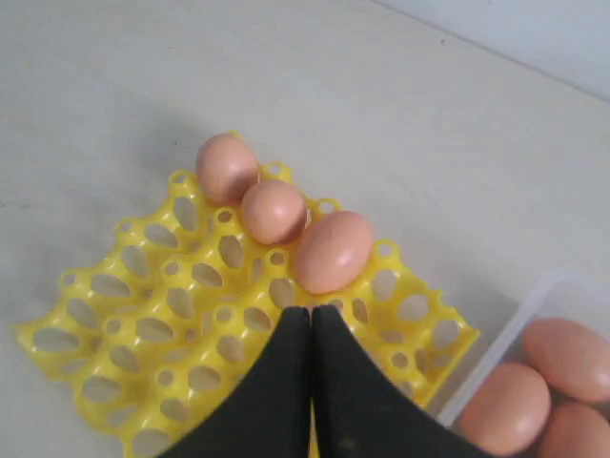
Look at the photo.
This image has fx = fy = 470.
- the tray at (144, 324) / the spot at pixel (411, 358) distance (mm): 169
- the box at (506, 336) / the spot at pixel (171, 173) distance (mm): 275
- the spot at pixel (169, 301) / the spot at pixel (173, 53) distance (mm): 247
